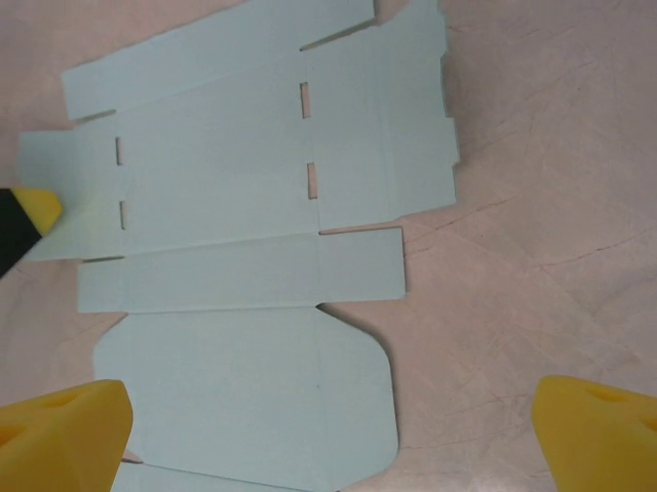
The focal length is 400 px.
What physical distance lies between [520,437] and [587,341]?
52 millimetres

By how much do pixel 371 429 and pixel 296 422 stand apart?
4.4 centimetres

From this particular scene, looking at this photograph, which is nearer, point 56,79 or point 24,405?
point 24,405

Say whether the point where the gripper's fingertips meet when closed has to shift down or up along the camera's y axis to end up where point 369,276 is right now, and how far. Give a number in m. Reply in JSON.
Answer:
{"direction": "up", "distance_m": 0.020}

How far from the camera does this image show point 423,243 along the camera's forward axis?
0.195 metres

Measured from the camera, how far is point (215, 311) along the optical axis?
0.247 metres

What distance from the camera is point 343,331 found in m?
0.213

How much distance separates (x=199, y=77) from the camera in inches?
9.88

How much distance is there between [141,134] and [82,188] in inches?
2.66

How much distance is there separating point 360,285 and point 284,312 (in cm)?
4.8

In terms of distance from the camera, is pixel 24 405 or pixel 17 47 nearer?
pixel 24 405

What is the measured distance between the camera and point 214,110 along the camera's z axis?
24.7cm

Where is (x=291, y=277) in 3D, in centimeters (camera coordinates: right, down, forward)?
(-1.8, 1.7, 22.5)

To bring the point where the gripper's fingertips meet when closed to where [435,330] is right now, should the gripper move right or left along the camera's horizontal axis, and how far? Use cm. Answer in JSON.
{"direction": "right", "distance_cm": 5.2}

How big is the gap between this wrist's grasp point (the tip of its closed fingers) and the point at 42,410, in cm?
5.7

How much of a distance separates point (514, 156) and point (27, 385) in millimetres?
387

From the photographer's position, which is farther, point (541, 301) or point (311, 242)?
point (311, 242)

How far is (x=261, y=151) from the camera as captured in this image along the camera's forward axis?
23.3cm

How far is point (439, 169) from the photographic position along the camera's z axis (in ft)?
0.626

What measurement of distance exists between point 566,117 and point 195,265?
0.695ft

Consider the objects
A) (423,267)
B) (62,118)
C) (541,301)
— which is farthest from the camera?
(62,118)

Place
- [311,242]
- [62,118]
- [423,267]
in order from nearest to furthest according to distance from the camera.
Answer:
1. [423,267]
2. [311,242]
3. [62,118]

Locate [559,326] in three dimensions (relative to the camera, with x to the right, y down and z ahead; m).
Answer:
(0.102, 0.034, 0.172)

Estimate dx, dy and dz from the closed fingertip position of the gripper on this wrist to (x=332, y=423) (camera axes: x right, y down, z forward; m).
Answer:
(0.003, 0.060, 0.123)

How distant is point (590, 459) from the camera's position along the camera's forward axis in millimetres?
75

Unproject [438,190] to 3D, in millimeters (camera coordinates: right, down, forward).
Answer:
(55, -27, 191)

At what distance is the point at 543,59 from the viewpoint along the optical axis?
173mm
